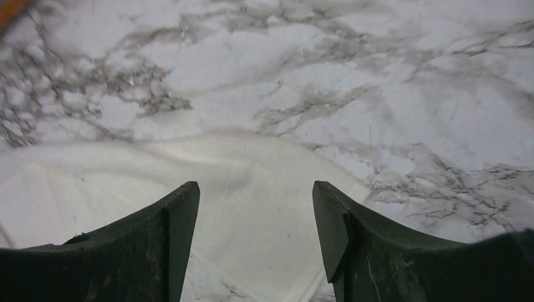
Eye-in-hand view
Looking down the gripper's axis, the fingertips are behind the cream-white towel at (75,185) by 10.2 centimetres.
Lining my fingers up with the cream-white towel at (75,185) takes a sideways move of 22.8 centimetres to the left.
